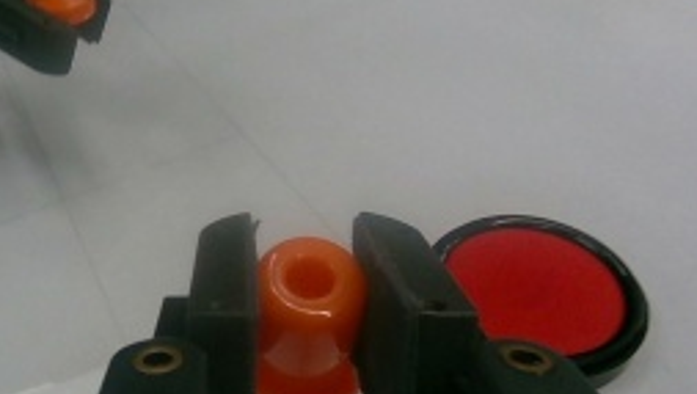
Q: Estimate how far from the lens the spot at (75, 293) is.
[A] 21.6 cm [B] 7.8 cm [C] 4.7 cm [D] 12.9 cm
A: [A]
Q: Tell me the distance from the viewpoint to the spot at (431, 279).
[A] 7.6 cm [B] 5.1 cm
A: [A]
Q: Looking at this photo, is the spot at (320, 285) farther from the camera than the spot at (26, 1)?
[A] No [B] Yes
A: [A]
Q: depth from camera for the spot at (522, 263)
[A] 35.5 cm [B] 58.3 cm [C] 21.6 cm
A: [C]
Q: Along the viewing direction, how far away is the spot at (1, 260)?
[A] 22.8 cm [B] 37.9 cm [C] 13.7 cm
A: [A]
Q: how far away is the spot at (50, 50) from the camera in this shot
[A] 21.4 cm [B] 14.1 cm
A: [A]
